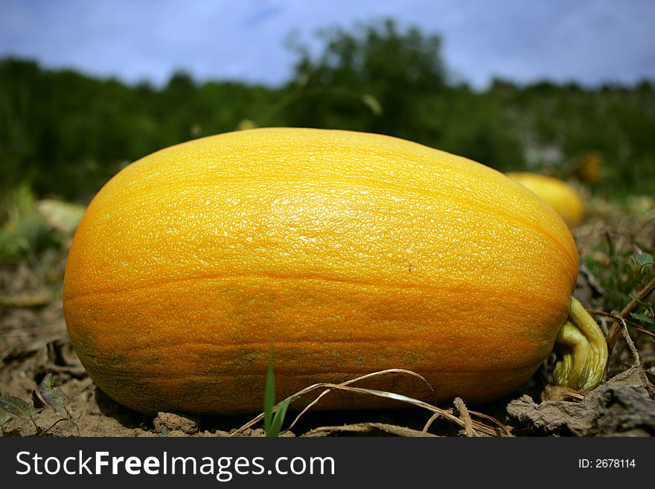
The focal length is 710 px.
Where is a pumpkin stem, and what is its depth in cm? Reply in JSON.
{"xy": [580, 350], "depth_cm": 50.6}
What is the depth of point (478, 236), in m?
0.459
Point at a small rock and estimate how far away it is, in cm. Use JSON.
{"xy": [176, 424], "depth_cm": 47.5}
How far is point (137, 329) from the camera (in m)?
0.459
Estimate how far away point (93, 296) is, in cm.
47.3
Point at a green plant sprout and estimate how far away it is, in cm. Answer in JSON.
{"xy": [269, 404], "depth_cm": 39.9}
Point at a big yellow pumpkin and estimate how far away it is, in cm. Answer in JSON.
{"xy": [312, 273], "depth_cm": 43.7}
